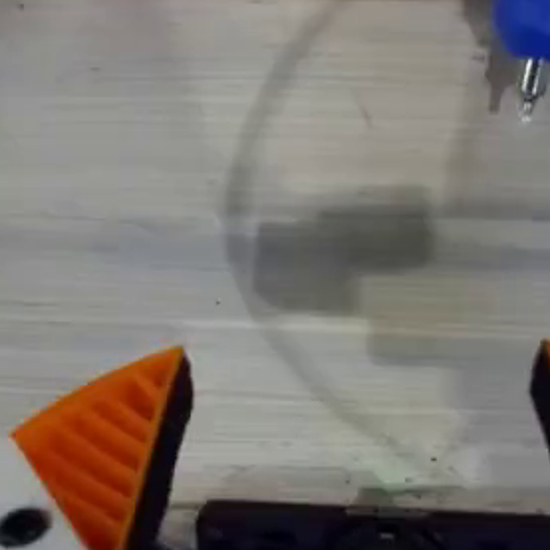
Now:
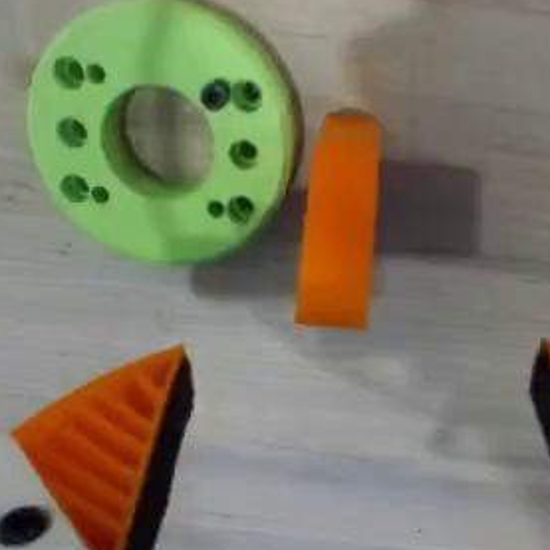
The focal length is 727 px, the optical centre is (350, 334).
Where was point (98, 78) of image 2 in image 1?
out of view
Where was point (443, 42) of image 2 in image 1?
out of view
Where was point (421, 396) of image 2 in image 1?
[184, 144]
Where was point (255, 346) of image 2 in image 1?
[20, 106]
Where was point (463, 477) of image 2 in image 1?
[245, 235]
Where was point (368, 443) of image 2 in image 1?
[146, 205]
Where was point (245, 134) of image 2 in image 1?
out of view
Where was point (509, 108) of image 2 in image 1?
out of view
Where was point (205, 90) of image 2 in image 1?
out of view
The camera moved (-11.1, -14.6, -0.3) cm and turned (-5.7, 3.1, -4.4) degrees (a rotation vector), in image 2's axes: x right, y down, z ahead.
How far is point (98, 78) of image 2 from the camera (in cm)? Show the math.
Match in image 1: out of view, so can't triangulate
Estimated depth ≈ 23.7 cm
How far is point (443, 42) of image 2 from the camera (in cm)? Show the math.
Match in image 1: out of view, so can't triangulate
Estimated depth ≈ 24.4 cm
